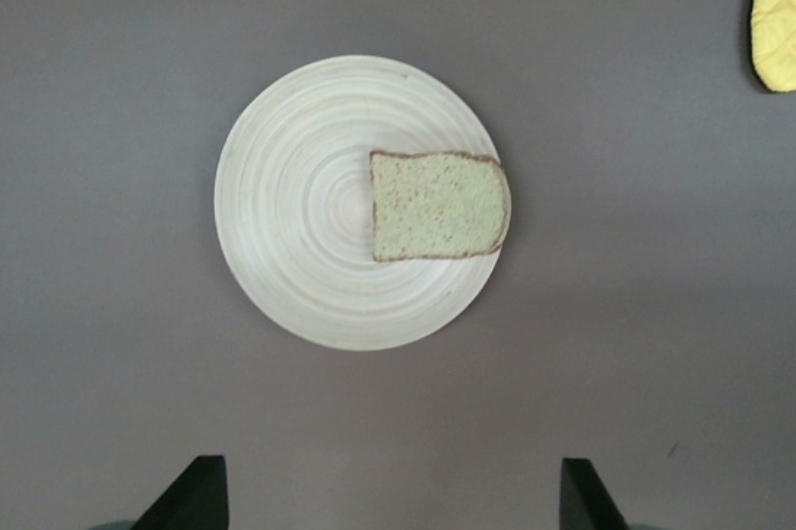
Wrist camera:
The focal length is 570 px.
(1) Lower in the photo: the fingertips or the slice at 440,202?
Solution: the fingertips
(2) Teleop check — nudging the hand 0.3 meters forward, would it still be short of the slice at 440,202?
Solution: yes
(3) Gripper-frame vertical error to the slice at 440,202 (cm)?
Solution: up 10 centimeters
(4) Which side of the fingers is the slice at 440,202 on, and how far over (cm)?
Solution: right 2 centimeters
